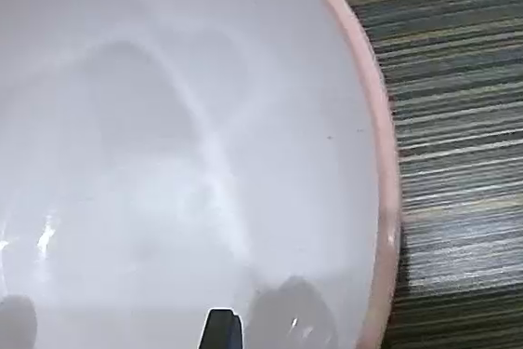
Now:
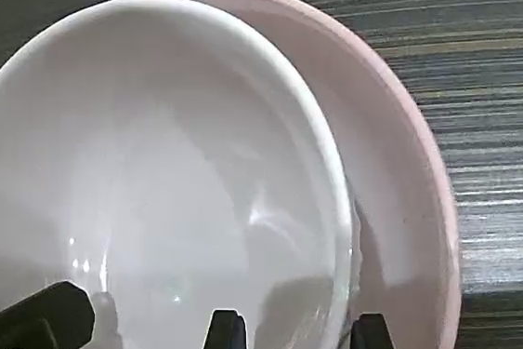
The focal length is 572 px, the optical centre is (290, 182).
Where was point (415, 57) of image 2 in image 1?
hidden
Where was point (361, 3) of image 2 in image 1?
out of view
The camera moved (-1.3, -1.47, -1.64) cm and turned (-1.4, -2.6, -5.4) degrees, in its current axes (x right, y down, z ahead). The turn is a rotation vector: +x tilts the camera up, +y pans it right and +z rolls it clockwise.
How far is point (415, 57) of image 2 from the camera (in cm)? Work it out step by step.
Same point in image 1: hidden, so can't triangulate
Depth by eye ≈ 19.9 cm
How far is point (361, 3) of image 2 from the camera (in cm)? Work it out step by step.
Same point in image 1: out of view, so can't triangulate
Depth by eye ≈ 21.0 cm
